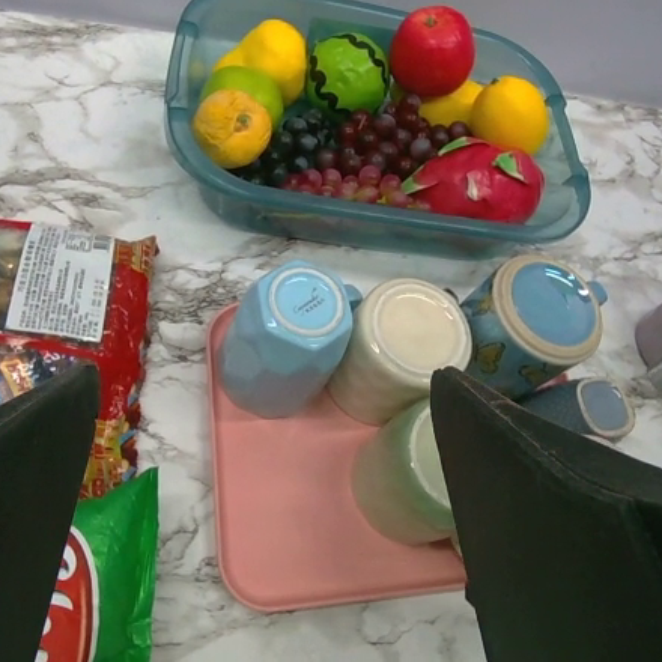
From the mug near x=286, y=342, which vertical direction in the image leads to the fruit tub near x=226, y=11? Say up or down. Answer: up
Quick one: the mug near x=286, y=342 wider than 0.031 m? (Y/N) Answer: Y.
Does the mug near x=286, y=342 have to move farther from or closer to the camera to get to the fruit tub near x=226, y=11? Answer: farther
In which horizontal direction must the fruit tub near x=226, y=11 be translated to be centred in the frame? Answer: right
